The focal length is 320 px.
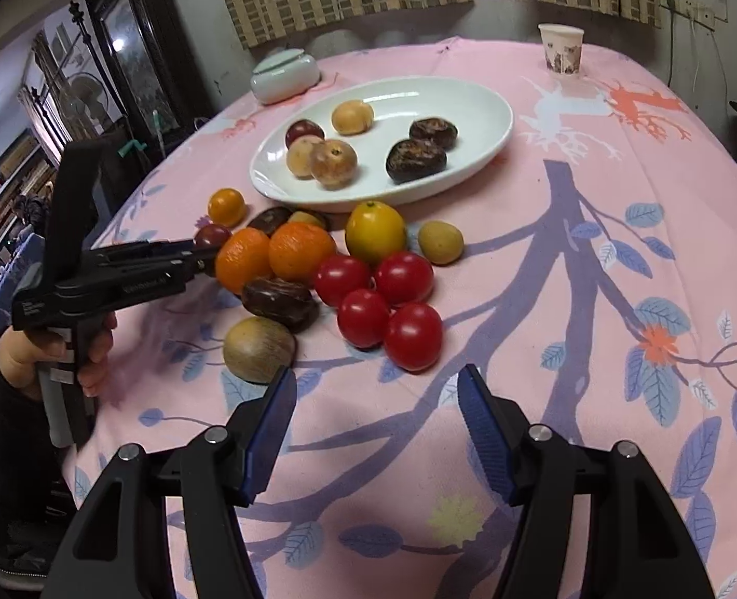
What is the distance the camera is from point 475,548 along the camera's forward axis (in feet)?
0.324

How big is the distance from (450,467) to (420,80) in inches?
15.40

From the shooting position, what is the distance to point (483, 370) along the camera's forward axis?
0.484 ft

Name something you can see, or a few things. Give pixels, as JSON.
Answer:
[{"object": "wall socket", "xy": [673, 3]}]

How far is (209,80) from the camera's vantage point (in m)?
1.201

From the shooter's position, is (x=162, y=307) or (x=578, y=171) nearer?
(x=578, y=171)

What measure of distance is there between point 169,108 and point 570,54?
1.641m

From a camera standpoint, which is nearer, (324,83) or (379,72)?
(379,72)

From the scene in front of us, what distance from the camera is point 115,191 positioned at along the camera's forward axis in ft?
4.557

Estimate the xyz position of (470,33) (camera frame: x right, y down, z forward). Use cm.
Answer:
(34.1, -90.5, 76.6)

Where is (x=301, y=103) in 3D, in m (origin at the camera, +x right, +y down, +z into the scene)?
(-0.113, -0.320, 0.445)

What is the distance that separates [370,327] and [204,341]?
12.9cm

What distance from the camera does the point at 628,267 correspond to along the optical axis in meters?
0.151

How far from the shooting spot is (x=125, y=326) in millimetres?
245

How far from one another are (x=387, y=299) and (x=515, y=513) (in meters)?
0.126

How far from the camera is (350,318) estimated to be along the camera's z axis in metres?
0.159

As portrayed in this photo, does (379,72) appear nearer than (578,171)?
No

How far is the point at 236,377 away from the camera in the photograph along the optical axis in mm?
183
